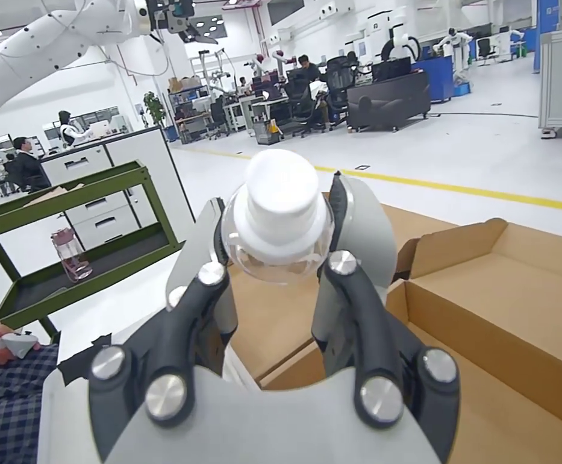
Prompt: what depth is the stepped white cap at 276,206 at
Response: 8.4 cm.

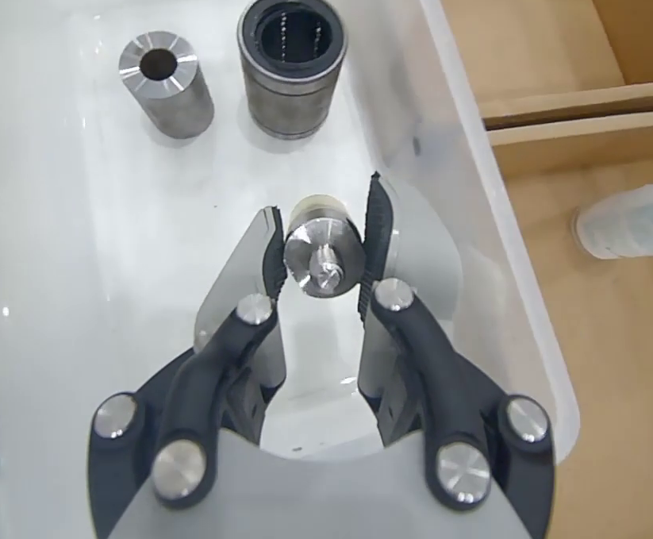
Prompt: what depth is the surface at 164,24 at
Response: 22.6 cm.

